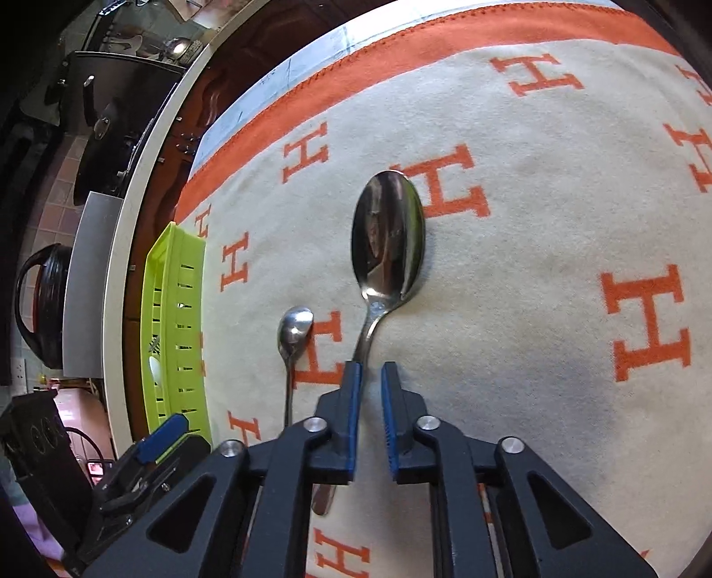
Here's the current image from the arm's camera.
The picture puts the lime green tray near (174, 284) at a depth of 22 centimeters.
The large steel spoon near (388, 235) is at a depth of 12 centimeters.
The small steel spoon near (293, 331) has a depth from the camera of 16 centimeters.
